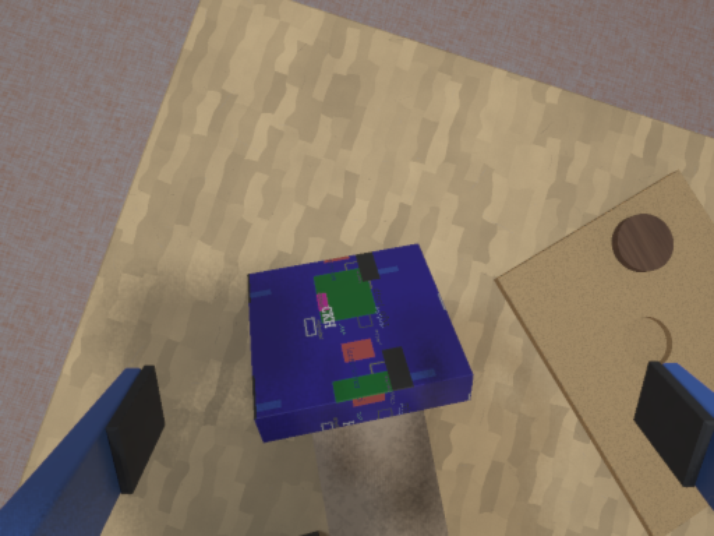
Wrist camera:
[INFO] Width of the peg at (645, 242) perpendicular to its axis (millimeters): 41mm
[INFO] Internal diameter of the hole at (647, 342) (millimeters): 36mm
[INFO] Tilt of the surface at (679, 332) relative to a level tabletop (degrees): 0°
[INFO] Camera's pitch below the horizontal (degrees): 83°
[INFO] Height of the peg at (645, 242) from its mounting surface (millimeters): 8mm
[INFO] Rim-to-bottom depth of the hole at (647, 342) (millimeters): 6mm
